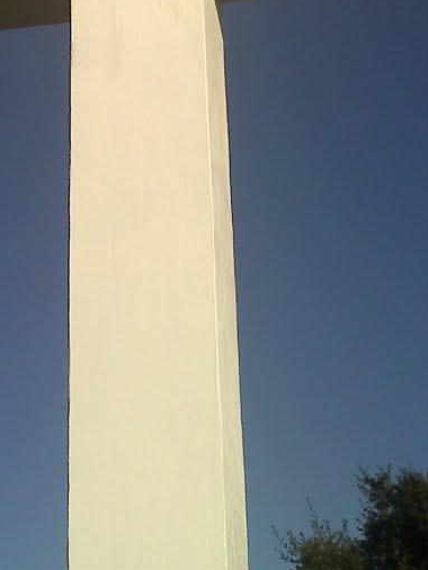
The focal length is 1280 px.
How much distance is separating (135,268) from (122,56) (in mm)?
1023

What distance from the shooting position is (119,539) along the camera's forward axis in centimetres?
484

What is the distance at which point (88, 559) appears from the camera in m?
4.85

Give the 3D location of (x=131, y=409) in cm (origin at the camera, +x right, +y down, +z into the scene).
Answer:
(-32, 48, 502)

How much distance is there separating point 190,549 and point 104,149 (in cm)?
172

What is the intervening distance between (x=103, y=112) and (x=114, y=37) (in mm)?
378

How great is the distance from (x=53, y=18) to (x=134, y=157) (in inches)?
58.3

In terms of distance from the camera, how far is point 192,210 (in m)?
5.30

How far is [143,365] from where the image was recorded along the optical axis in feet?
16.7

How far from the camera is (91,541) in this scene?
4.86m

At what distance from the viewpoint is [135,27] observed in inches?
222

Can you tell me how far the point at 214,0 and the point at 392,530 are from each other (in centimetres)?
1549

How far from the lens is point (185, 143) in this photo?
541 centimetres

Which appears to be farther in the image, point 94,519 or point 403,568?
point 403,568

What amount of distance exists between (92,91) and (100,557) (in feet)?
6.56

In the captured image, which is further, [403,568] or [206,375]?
[403,568]

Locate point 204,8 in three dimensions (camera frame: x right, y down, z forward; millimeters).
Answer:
(-41, -1241, 5679)

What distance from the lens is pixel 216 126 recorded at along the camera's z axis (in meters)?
5.65

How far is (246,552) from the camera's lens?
524 cm

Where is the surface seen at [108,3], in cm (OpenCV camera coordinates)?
(-48, -127, 572)

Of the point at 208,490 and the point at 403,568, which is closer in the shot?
the point at 208,490
